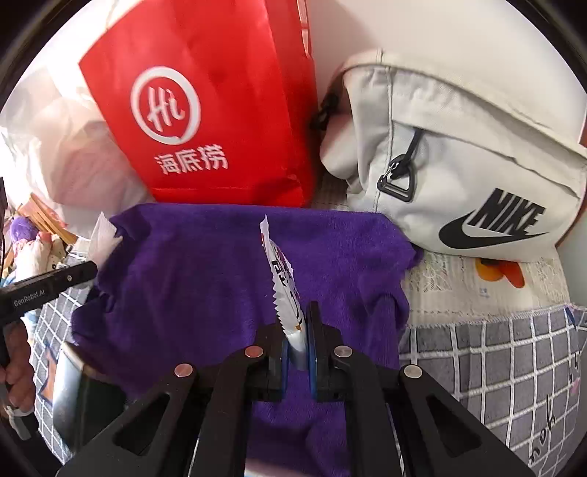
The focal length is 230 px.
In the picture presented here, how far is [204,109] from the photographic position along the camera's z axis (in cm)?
14.9

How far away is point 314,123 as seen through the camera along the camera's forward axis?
0.207 meters

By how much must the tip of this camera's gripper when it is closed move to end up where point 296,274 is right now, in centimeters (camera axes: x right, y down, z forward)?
(-0.3, -1.3, 8.1)

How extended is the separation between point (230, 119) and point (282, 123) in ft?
0.143

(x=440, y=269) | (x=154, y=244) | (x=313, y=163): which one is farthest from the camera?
(x=154, y=244)

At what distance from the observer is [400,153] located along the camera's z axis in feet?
0.518

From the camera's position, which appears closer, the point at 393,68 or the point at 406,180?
the point at 393,68

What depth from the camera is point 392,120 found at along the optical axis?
0.476 ft

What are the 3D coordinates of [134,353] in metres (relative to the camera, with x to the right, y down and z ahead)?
(-0.169, 0.107, 0.169)

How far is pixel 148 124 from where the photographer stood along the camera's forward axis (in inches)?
6.40

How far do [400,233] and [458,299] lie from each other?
0.091 meters

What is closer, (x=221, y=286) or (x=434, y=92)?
(x=434, y=92)

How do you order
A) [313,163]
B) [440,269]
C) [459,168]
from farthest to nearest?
[313,163]
[440,269]
[459,168]

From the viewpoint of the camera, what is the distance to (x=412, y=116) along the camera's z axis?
13.1cm

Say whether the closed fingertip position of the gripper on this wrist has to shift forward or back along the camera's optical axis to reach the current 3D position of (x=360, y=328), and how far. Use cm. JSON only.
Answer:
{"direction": "forward", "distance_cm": 4.3}

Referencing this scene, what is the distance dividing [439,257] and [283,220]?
0.167 meters

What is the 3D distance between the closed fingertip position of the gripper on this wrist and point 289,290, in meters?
0.033

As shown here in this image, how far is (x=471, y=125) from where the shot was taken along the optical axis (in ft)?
0.366

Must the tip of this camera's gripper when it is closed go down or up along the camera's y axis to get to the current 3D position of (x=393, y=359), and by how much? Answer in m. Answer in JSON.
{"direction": "down", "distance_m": 0.039}

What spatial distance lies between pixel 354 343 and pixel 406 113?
0.603ft

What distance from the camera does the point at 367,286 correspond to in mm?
175

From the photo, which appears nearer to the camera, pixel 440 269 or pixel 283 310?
pixel 283 310

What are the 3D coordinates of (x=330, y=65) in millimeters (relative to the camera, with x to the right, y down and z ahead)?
(36, -209, 192)

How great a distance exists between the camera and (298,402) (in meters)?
0.144

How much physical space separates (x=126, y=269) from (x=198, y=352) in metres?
0.166

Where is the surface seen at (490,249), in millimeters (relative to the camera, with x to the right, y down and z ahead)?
(193, 0, 167)

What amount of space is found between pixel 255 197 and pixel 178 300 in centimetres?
13.4
